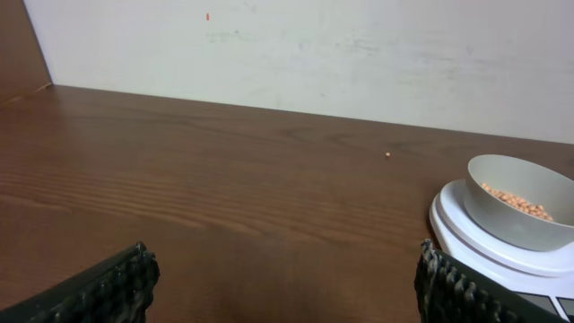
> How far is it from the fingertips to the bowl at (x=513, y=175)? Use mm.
That's about 365 mm.
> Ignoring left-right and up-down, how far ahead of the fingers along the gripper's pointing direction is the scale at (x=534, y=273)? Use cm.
Approximately 12.8 cm.
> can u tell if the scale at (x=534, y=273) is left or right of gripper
The scale at (x=534, y=273)? right.
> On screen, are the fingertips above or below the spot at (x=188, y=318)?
The fingertips appear above the spot at (x=188, y=318) in the photo.
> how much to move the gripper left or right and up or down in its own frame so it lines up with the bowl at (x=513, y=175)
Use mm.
The gripper should go 267 mm to the right and 93 mm down.
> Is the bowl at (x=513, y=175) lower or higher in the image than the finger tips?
The bowl at (x=513, y=175) is higher in the image.
